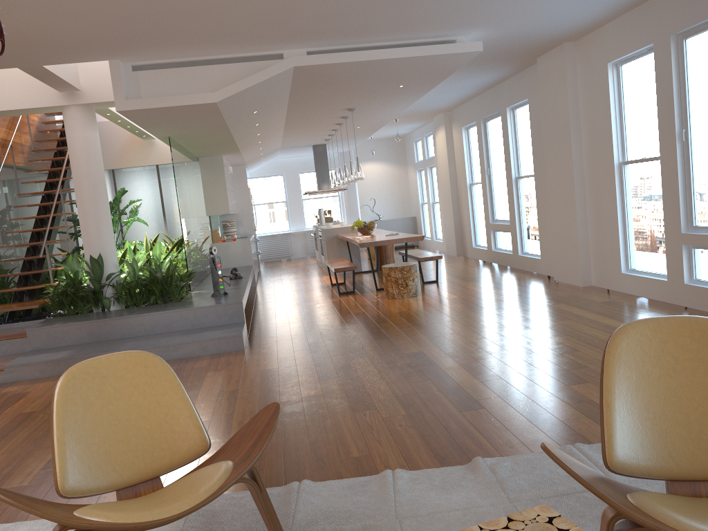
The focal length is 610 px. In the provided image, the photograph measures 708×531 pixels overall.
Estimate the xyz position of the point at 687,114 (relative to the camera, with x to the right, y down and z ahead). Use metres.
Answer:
(2.82, -1.28, 5.18)

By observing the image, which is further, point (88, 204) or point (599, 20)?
point (88, 204)

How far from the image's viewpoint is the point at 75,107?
21.1 feet

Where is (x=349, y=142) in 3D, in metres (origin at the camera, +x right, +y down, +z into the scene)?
(-0.10, -2.63, 13.09)

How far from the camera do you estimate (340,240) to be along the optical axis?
1089 centimetres

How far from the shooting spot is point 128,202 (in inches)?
424

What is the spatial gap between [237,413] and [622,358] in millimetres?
2534

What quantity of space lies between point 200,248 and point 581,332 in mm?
5851

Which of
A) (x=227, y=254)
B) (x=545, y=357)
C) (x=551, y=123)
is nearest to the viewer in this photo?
(x=545, y=357)

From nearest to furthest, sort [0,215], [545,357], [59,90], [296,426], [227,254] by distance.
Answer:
[296,426]
[545,357]
[59,90]
[0,215]
[227,254]

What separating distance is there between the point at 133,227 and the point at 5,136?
2.86m

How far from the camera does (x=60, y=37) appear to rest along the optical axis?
4.62 m

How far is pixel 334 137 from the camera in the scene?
11840 millimetres

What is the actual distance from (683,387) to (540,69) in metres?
6.13

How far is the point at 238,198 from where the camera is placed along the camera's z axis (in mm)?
12811

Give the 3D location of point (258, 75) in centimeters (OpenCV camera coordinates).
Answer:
(-86, -172, 557)

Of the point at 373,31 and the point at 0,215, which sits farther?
the point at 0,215

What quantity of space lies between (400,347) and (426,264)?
19.6ft

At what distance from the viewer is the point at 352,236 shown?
9.90 meters

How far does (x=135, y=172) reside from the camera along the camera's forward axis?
10737mm

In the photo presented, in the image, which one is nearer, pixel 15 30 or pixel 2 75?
pixel 15 30

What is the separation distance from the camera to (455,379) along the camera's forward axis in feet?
13.3

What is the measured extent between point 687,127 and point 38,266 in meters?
7.13
